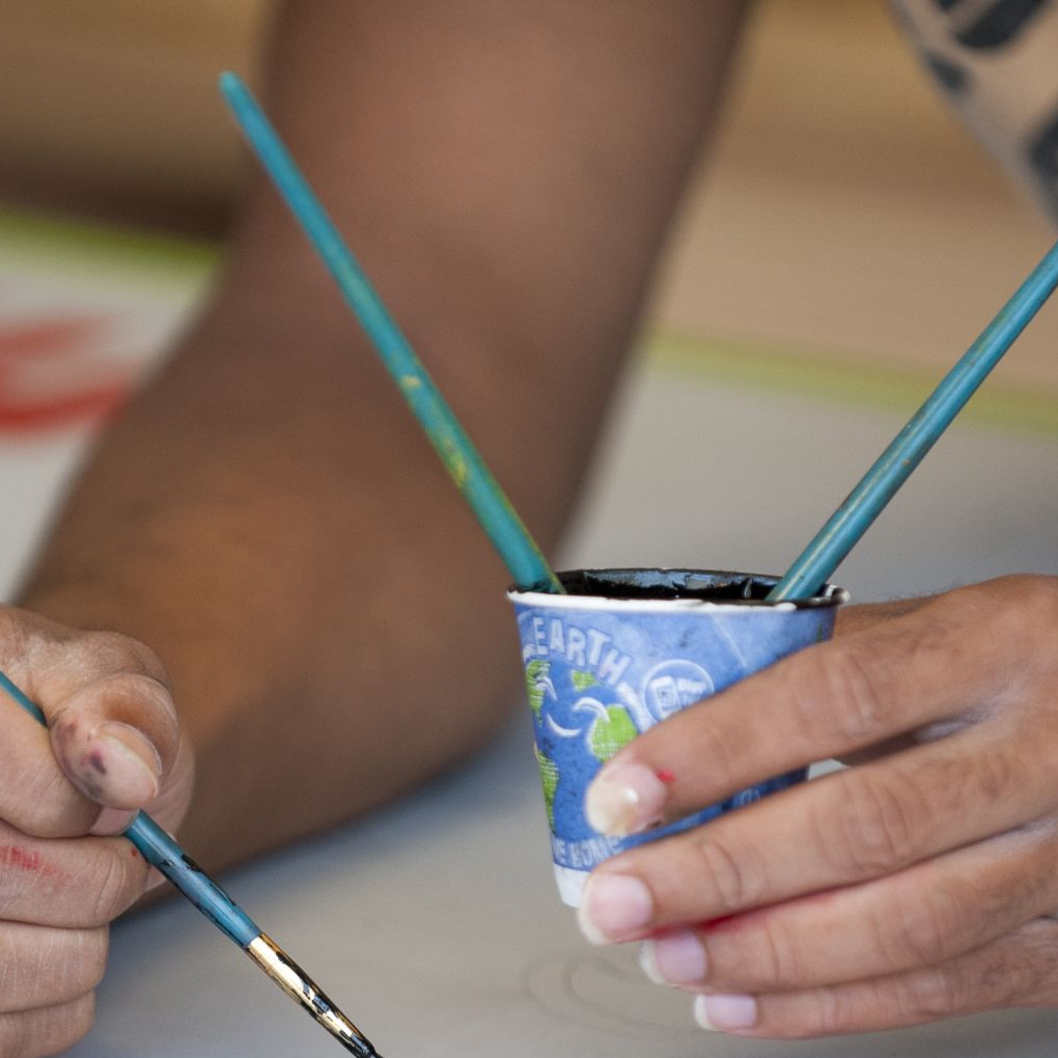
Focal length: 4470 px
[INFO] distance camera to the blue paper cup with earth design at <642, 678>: 69 centimetres.
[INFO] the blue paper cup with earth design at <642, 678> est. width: 5 centimetres.
